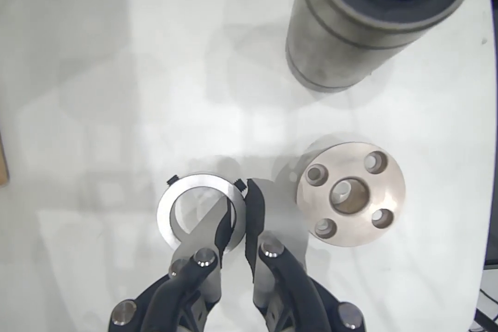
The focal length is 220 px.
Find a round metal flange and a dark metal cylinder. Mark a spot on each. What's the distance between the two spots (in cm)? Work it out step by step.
Round metal flange: pixel (351, 192), depth ≈ 13.0 cm
Dark metal cylinder: pixel (355, 16), depth ≈ 5.9 cm
Gap across the image ≈ 5.8 cm
Depth gap = 13.0 − 5.9 = 7.1 cm
Straight-line distance = √(gap across the image² + depth gap²) = √(5.8² + 7.1²) = 9.2 cm
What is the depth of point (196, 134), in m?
0.14
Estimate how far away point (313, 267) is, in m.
0.15
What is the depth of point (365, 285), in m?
0.15
